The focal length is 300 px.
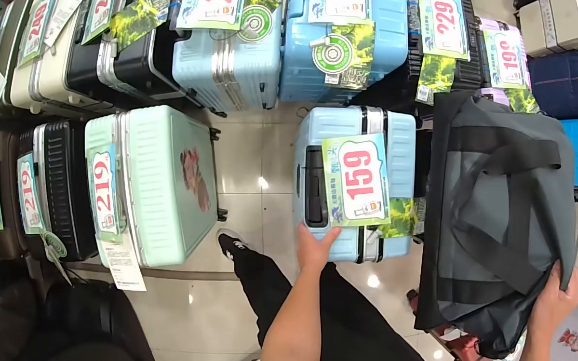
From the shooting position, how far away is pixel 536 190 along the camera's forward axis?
352mm

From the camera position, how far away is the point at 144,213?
0.642 metres

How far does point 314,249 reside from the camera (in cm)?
62.9

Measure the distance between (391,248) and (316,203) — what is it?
22.1cm

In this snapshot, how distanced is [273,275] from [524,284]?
82.9cm

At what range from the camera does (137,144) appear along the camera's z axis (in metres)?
0.633

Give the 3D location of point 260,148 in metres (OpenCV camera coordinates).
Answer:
(-0.120, -0.133, 1.245)

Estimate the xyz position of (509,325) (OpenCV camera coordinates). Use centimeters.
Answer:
(35.2, 24.9, 35.0)

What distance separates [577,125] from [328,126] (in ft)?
4.000

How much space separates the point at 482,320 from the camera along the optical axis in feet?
1.405

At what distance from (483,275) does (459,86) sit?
53.6 cm

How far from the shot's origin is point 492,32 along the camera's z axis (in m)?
0.696

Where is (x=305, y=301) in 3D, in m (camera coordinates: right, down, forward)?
(0.021, 0.212, 0.493)

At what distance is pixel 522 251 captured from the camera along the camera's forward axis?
1.173 feet

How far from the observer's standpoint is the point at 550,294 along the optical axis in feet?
0.952

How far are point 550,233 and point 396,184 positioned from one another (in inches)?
15.50

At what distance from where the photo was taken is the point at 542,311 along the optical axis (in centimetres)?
29.0

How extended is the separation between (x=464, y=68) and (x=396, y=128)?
290 mm
